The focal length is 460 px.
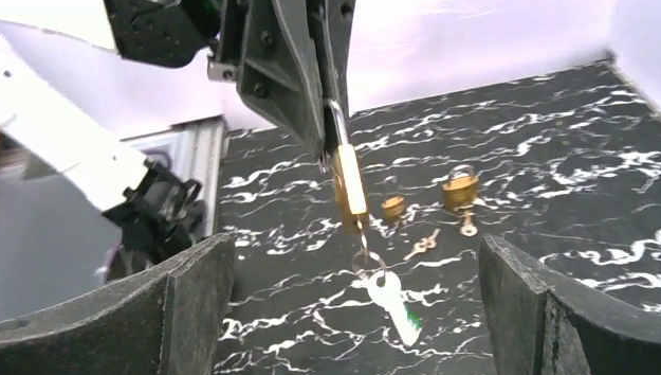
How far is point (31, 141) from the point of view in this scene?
0.49 metres

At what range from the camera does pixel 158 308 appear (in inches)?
3.92

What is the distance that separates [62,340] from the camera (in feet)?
0.23

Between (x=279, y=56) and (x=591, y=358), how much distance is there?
0.22 m

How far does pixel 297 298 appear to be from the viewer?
1.873 feet

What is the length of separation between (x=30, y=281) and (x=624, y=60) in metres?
1.02

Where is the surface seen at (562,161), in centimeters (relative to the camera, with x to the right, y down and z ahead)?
(34.2, -3.8, 64.3)

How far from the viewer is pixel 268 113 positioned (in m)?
0.26

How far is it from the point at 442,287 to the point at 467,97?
1.275ft

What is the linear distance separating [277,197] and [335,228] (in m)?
0.12

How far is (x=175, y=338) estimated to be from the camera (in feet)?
0.35

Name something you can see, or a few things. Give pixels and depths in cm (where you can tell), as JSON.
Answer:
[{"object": "key", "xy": [361, 237]}, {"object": "padlock", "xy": [349, 185], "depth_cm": 20.4}]

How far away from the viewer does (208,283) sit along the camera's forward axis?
129mm

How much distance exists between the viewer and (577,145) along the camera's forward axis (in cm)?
66.0

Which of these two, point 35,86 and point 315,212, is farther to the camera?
point 315,212

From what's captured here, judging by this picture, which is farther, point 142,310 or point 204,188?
point 204,188

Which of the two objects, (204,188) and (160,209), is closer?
(160,209)

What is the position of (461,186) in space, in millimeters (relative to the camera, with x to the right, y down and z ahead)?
(175, -1, 596)
